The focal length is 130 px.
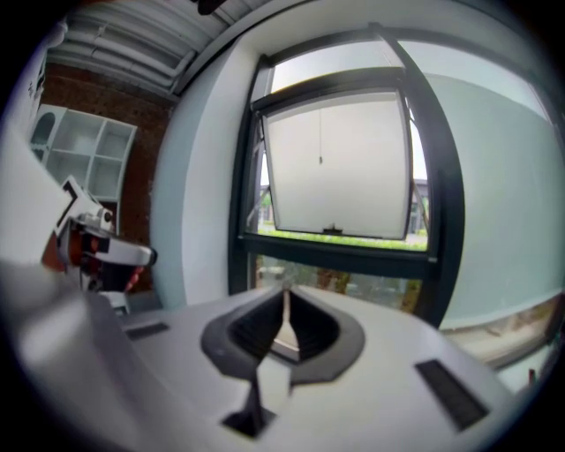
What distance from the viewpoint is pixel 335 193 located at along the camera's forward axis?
70.7cm

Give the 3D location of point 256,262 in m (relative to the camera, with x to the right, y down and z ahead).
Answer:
(-0.188, 0.270, 0.841)

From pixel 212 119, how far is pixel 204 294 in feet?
2.832

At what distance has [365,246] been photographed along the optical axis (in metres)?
0.410

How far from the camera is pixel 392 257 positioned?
1.168ft

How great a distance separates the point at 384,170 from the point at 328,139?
1.094 ft

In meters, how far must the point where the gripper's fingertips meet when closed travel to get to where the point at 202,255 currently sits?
0.586

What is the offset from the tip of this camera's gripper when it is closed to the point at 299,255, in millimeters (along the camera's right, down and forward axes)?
(66, 83, 412)

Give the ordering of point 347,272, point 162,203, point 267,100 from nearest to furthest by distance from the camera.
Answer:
1. point 347,272
2. point 162,203
3. point 267,100

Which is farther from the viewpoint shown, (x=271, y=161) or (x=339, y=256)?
(x=271, y=161)

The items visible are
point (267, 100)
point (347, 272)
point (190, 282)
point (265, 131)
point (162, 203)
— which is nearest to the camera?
point (347, 272)

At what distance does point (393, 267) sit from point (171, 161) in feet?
3.476

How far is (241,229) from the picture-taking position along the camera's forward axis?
2.193 ft

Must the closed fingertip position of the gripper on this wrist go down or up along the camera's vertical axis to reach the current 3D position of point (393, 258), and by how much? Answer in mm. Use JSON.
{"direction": "down", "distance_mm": 67}

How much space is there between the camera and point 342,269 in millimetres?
440

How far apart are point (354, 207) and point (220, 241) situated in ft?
2.404

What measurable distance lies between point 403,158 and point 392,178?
0.386 ft

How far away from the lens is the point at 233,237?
66.8cm

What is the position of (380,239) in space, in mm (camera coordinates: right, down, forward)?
(510, 96, 614)

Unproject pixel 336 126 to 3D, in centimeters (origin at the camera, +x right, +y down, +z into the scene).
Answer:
(27.4, -50.3, 59.0)

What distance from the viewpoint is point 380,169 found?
1.833 ft

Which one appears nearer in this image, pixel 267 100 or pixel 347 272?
pixel 347 272

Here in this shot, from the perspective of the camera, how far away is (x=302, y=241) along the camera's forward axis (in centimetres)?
51.8

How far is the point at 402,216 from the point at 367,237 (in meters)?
0.215

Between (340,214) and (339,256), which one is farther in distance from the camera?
(340,214)

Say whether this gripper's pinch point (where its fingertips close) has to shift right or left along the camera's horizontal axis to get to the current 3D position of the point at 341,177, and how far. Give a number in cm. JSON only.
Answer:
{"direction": "right", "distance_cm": 31.0}

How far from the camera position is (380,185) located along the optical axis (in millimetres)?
578
